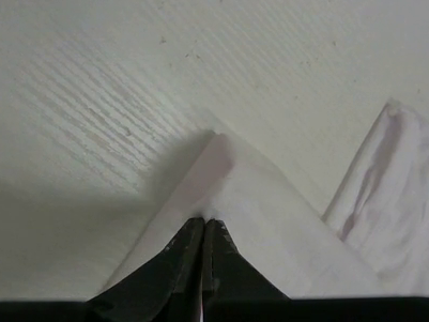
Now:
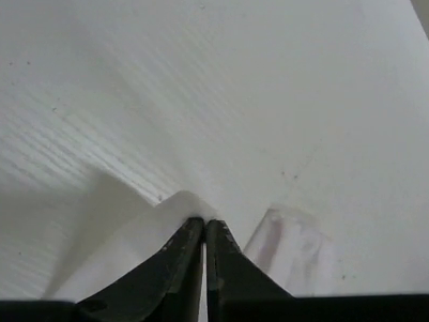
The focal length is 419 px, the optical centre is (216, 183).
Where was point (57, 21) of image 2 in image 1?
out of view
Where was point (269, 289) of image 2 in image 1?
on the gripper
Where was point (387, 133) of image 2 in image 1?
out of view
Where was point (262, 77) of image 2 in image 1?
out of view
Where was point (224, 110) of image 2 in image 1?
out of view
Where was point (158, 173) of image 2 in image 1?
out of view
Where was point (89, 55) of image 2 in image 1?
out of view
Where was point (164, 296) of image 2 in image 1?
on the gripper
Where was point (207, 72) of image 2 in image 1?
out of view
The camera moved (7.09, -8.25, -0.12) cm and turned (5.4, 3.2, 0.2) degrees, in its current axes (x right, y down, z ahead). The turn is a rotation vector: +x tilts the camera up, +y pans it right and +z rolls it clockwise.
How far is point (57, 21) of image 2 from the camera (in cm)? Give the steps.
Same point in image 1: out of view, so can't triangulate
Estimated depth ≈ 16.4 cm
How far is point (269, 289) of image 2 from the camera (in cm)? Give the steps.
Same point in image 1: it moves with the camera, so can't triangulate
Estimated depth ≈ 8.4 cm
